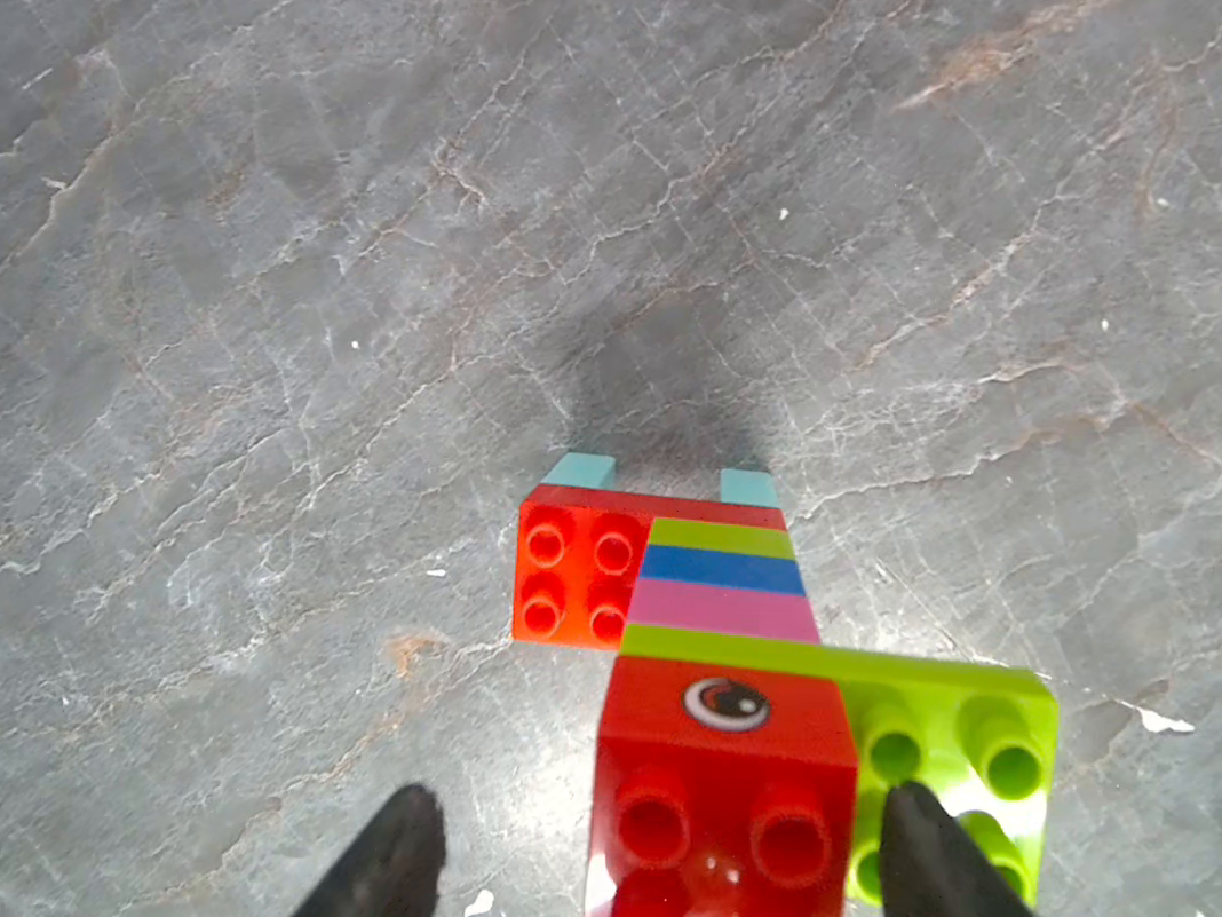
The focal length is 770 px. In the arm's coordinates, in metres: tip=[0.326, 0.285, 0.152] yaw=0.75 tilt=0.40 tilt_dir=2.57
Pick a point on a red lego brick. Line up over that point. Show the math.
Red lego brick: pixel (727, 765)
Spot straight below the gripper: (669, 807)
Offset right in the image ≈ 0.007 m
Offset up in the image ≈ 0.009 m
Image right, in the arm's axes = (cos(yaw), sin(yaw)) = (cos(0.75), sin(0.75)) = (0.732, 0.682)
Image up, in the arm's axes = (-sin(yaw), cos(yaw)) = (-0.682, 0.732)
Move = offset right · image right + offset up · image up = 0.007 · (0.732, 0.682) + 0.009 · (-0.682, 0.732) = (-0.001, 0.011) m
New position = tip + move = (0.326, 0.285) + (-0.001, 0.011) = (0.325, 0.296) m
Distance to move = √((-0.001)² + 0.011²) = 0.011 m
Already lined up (within 0.02 m)? 0.011 < 0.02, so yes
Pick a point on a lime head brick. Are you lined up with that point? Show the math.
Lime head brick: pixel (955, 727)
Spot straight below the gripper: (669, 807)
Offset right in the image ≈ 0.040 m
Offset up in the image ≈ 0.003 m
Image right, in the arm's axes = (cos(yaw), sin(yaw)) = (cos(0.75), sin(0.75)) = (0.732, 0.682)
Image up, in the arm's axes = (-sin(yaw), cos(yaw)) = (-0.682, 0.732)
Move = offset right · image right + offset up · image up = 0.040 · (0.732, 0.682) + 0.003 · (-0.682, 0.732) = (0.027, 0.029) m
New position = tip + move = (0.326, 0.285) + (0.027, 0.029) = (0.353, 0.314) m
Distance to move = √(0.027² + 0.029²) = 0.040 m
Lined up (within 0.02 m)? 0.040 ≥ 0.02, so no
